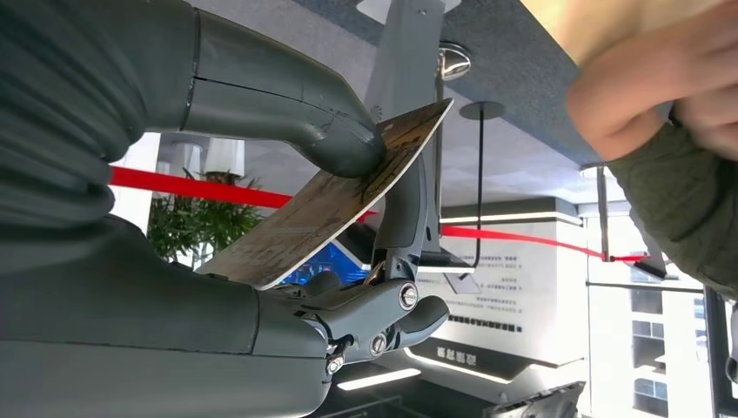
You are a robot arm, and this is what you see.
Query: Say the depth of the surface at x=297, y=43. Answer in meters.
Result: 2.424 m
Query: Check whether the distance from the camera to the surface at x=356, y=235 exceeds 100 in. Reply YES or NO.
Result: NO
